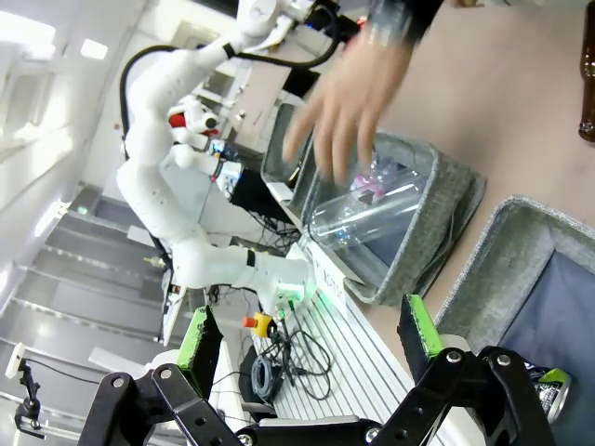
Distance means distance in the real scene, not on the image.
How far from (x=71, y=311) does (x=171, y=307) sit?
75.18 inches

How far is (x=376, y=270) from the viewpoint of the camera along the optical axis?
0.545 meters

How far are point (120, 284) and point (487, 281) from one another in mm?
4419

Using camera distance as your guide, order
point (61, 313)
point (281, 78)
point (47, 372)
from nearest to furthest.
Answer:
point (281, 78)
point (47, 372)
point (61, 313)

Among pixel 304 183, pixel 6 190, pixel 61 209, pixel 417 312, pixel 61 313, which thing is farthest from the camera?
pixel 61 209

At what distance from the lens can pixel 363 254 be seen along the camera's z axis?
591 millimetres

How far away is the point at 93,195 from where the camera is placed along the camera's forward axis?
195.47 inches

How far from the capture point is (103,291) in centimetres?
369.0

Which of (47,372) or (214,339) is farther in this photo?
(47,372)

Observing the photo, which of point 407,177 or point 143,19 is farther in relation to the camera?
point 143,19

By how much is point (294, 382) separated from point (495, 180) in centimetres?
76.5

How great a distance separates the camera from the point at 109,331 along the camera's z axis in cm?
331.4

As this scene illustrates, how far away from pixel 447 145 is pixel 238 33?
1.760 ft

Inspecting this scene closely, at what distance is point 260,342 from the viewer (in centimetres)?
110.7

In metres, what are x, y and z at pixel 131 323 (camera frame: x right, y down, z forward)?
(-1.976, 1.109, 3.579)

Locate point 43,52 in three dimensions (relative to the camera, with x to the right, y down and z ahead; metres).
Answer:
(-2.217, -1.545, 2.034)

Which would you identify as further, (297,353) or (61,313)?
(61,313)

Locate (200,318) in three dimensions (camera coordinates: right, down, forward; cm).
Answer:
(-4.0, 3.6, 13.2)

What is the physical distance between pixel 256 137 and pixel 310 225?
1.569 meters

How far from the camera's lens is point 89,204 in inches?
187.07

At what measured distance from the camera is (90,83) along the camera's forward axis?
366.4 centimetres

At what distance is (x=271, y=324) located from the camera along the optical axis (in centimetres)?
106.9

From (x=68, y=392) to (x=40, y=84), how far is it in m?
2.984
